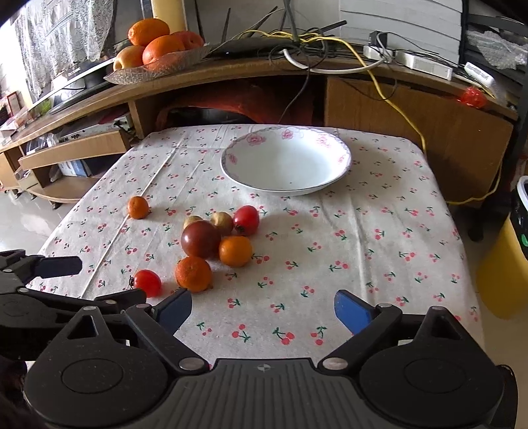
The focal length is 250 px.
Looking through the camera, the red tomato at <246, 221> is about 261 mm away.
Looking through the camera, the tan round fruit at <220, 219> is about 265 mm away.
Looking through the camera, the white flowered plate is about 364 mm away.
From the image, the width of the red tomato at <246, 221> is estimated at 28 mm.
